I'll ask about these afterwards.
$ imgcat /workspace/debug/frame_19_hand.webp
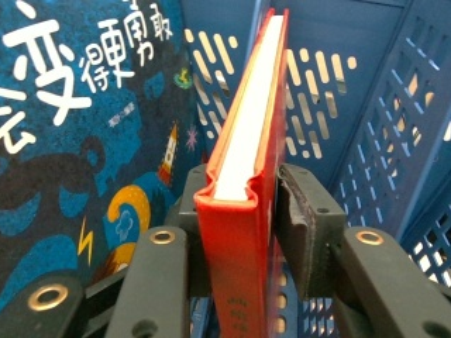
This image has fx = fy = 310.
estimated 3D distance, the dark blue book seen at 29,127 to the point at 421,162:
155 millimetres
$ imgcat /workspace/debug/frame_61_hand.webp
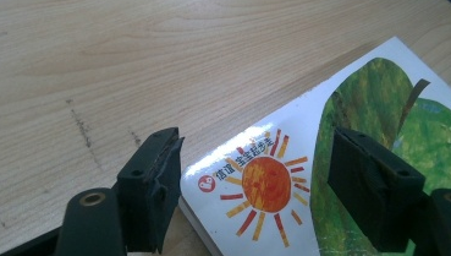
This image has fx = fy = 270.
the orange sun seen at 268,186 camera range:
108 millimetres
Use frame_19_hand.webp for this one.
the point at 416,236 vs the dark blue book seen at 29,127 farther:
the point at 416,236
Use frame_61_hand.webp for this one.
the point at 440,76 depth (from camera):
201 millimetres
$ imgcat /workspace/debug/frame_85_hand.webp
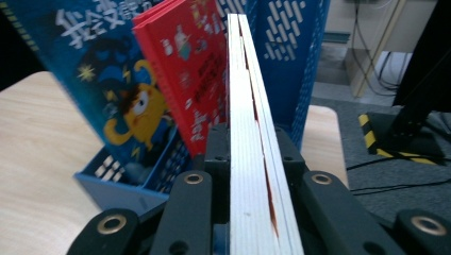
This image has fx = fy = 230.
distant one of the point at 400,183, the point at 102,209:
the point at 400,183
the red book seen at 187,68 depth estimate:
234 millimetres
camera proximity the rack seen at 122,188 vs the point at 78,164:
the rack seen at 122,188
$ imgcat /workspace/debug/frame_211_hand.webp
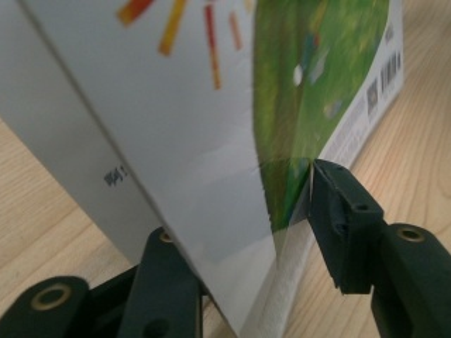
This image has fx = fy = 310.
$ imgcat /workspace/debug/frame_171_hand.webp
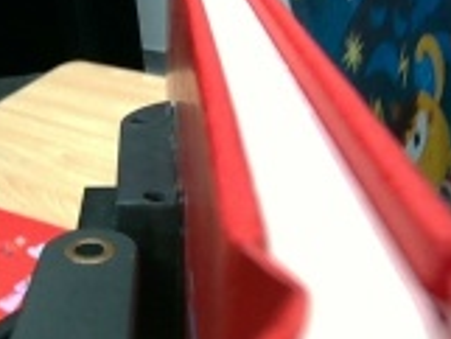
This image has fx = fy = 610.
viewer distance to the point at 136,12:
1707 millimetres
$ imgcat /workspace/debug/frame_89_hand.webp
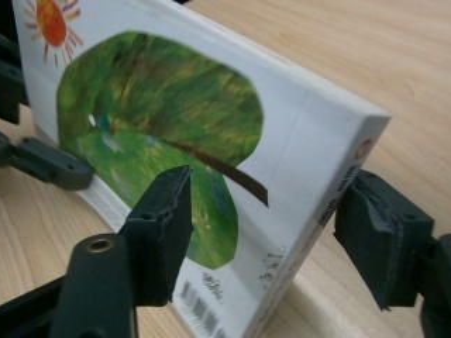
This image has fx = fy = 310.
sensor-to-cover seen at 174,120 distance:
105 millimetres
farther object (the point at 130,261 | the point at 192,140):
the point at 192,140
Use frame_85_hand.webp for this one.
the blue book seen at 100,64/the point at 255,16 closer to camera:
the blue book seen at 100,64
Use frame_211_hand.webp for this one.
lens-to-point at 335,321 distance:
115 millimetres
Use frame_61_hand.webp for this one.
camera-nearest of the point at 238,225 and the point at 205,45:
the point at 238,225
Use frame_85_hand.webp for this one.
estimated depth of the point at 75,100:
228 millimetres
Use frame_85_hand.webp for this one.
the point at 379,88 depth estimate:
1572 millimetres
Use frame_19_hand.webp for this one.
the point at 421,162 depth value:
133 millimetres
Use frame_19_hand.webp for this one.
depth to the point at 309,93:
225 millimetres
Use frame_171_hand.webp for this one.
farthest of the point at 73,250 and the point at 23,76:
the point at 23,76
